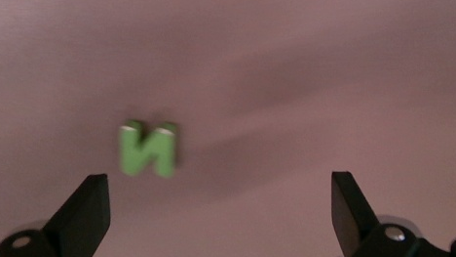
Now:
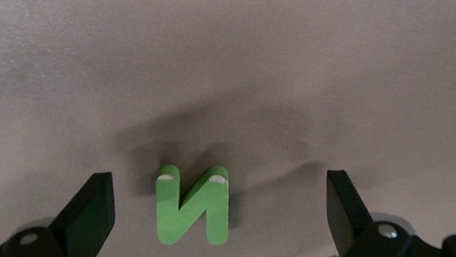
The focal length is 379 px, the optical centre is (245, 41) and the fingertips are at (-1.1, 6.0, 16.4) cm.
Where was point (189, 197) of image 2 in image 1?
[145, 143]
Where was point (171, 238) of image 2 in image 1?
[130, 171]
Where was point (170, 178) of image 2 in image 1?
[132, 129]
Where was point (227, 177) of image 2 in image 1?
[175, 132]
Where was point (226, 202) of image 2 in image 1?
[174, 149]
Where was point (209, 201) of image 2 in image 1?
[159, 146]
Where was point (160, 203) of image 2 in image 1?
[124, 145]
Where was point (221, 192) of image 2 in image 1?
[168, 140]
